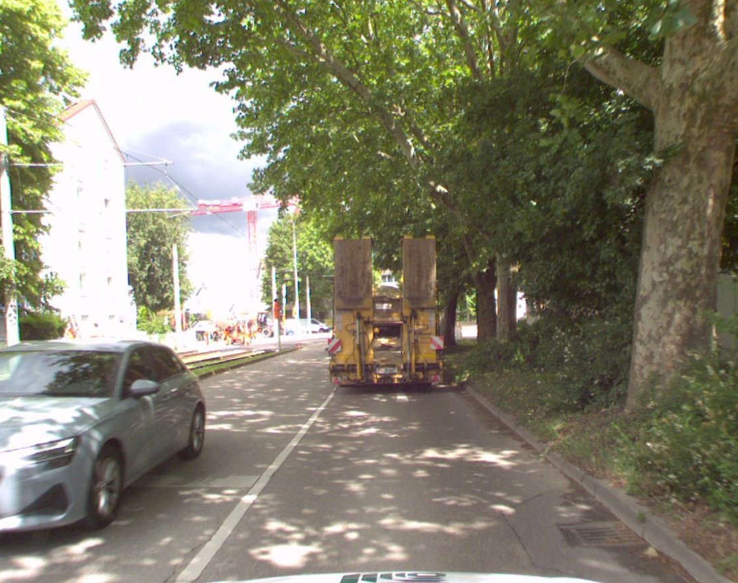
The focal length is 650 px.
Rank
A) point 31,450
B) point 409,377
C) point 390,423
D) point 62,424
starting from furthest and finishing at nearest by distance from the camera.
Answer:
point 409,377
point 390,423
point 62,424
point 31,450

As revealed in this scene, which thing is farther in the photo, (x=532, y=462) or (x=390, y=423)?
(x=390, y=423)

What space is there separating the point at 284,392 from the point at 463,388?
414 centimetres

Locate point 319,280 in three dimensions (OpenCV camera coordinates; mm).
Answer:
(-5671, -1180, 77445)

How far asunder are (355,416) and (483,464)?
13.6 feet

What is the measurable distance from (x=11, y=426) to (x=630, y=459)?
14.7 feet

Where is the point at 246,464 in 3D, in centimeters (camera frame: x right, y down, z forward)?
(-133, 189, 711)

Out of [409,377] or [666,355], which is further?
[409,377]

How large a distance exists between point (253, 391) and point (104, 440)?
33.1 ft

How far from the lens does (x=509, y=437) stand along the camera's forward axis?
27.4 feet

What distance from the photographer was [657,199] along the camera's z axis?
684 centimetres

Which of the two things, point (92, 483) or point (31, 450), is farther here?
point (92, 483)

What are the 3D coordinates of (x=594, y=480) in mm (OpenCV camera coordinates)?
(1944, 1609, 5444)

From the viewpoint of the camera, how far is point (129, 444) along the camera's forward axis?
5600 mm

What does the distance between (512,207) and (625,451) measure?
17.6 ft

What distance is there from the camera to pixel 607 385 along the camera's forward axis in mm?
8326

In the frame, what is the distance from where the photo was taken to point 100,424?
5211 mm

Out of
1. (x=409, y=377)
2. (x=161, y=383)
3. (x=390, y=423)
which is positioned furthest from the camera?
(x=409, y=377)

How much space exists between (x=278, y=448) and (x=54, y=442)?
3.42 m

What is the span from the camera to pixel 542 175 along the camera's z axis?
8.38 metres

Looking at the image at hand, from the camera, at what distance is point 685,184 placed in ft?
21.9

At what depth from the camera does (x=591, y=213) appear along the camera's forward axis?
26.2ft

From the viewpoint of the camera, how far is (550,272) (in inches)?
348
